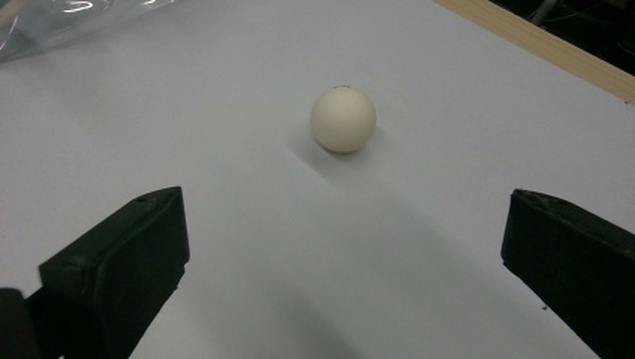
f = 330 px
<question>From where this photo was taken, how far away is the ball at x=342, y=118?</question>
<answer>18.6 cm</answer>
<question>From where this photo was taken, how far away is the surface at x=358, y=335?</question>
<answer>15.6 cm</answer>
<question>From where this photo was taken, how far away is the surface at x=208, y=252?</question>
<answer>17.0 cm</answer>
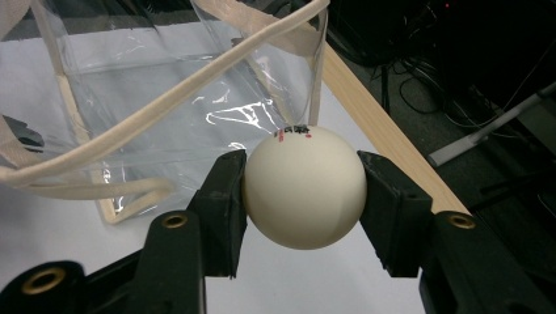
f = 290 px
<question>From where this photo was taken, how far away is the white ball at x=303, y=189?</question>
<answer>7.9 cm</answer>
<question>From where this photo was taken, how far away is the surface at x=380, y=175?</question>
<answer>8.1 cm</answer>
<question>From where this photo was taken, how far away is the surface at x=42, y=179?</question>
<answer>13.8 cm</answer>
